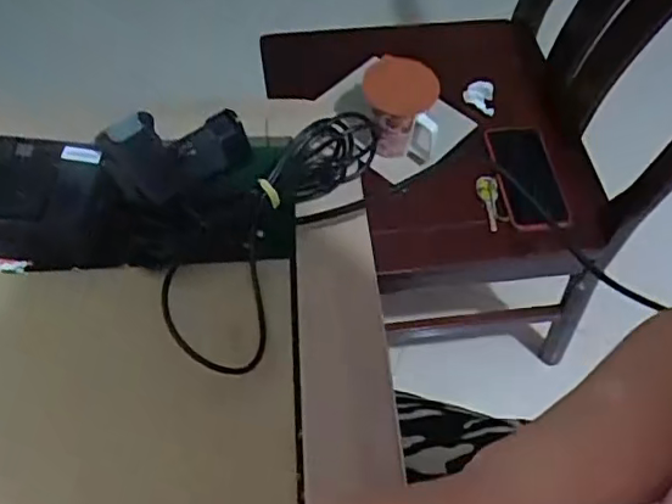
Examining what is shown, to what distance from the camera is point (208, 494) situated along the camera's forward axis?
443 millimetres

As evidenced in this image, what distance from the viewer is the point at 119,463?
1.426 ft

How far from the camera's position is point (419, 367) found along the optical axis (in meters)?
1.270

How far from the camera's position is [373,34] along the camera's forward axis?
1.087 m

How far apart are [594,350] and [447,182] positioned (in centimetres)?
56.5

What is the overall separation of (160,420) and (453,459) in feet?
0.793

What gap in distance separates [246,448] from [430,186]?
0.506 meters

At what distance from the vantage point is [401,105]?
1016 millimetres

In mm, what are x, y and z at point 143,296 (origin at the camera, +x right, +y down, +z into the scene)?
(-122, 28, 429)

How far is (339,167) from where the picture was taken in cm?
47.5

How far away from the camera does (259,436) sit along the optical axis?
445mm

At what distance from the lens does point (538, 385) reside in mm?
1301

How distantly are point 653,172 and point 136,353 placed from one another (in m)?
0.636

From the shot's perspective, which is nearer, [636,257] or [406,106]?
[636,257]

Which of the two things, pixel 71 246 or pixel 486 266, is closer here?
pixel 71 246

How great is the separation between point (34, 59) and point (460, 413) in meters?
1.500

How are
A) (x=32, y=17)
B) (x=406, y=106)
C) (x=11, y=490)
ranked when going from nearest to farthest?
(x=11, y=490)
(x=406, y=106)
(x=32, y=17)

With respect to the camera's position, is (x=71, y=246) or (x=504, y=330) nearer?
(x=71, y=246)

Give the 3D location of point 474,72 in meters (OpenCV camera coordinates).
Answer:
(0.270, -0.351, 1.331)

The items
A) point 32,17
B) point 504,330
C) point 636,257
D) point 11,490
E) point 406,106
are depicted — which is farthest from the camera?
point 32,17

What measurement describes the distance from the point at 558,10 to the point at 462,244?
17.48 inches

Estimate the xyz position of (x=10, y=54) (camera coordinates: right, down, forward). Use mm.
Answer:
(-796, -484, 1667)

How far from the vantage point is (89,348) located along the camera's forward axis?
1.405ft
